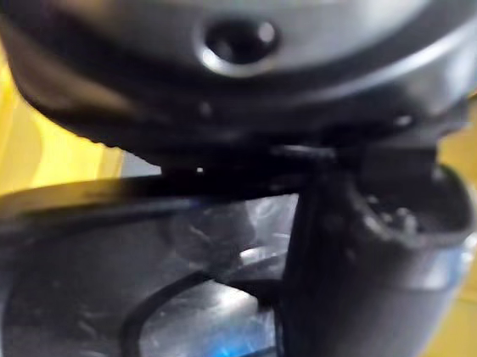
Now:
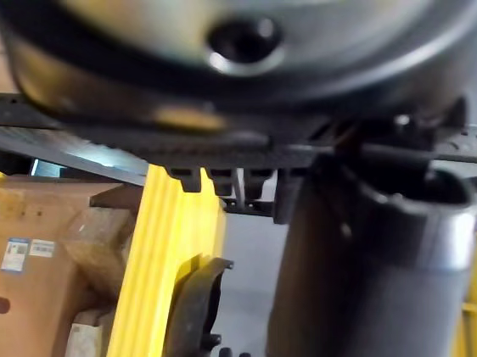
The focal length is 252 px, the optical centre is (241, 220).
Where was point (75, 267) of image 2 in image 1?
out of view
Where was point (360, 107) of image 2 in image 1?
on the gripper
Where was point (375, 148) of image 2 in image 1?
moved
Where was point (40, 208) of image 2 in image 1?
out of view
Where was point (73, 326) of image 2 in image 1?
out of view
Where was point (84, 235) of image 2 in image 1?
out of view
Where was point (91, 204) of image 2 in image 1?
out of view
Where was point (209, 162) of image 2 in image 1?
on the gripper
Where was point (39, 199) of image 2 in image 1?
out of view
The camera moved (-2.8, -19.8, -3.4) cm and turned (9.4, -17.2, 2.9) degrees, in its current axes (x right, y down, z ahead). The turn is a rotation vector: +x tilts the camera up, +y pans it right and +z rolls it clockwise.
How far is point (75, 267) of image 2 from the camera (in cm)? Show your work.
Match in image 1: out of view, so can't triangulate
Depth ≈ 46.6 cm
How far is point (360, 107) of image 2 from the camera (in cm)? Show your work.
Match in image 1: it moves with the camera, so can't triangulate
Depth ≈ 4.9 cm
